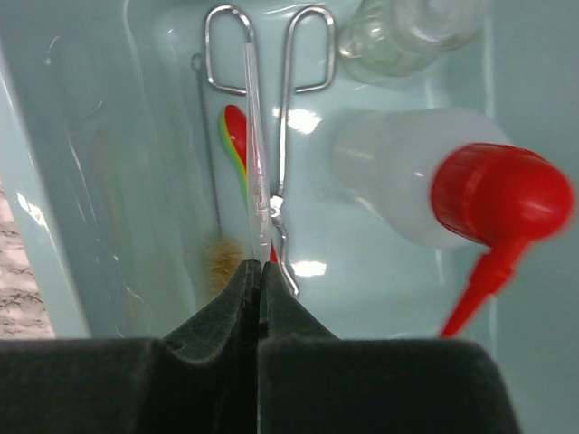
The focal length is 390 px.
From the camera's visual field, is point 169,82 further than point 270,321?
Yes

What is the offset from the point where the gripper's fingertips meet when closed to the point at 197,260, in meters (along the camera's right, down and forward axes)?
(-0.049, 0.009, 0.103)

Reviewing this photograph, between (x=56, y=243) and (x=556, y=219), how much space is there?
14.0 centimetres

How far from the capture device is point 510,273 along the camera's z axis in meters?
0.120

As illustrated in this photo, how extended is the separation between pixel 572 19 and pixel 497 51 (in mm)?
47

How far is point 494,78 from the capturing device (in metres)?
0.208

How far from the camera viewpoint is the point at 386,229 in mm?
268

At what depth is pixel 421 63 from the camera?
0.611ft

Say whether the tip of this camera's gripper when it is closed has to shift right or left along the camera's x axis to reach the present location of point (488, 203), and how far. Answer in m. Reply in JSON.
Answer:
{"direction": "right", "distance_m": 0.070}

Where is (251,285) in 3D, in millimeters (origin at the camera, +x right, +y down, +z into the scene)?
(-11, 20, 113)

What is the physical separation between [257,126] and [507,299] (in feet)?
0.586

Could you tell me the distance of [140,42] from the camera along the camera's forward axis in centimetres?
20.3

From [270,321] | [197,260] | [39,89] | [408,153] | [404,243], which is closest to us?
[270,321]

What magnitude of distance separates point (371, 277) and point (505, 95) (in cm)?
13.8

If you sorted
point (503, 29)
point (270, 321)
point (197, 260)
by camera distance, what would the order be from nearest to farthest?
point (270, 321), point (503, 29), point (197, 260)

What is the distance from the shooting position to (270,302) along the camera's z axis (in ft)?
0.322

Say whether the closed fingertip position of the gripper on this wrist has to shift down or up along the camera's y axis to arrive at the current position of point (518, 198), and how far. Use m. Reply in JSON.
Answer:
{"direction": "up", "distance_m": 0.025}

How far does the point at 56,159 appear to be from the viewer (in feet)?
0.363

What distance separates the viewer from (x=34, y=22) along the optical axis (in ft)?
0.354

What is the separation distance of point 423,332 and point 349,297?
0.207 ft

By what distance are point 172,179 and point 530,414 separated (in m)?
0.240

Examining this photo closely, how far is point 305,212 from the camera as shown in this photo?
25.8 centimetres

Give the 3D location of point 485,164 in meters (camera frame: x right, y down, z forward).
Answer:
(0.061, -0.016, 0.123)

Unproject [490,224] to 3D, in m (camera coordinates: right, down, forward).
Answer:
(0.061, 0.002, 0.120)

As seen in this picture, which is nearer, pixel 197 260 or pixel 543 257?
pixel 543 257

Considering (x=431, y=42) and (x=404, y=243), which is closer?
(x=431, y=42)

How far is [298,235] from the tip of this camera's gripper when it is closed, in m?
0.115
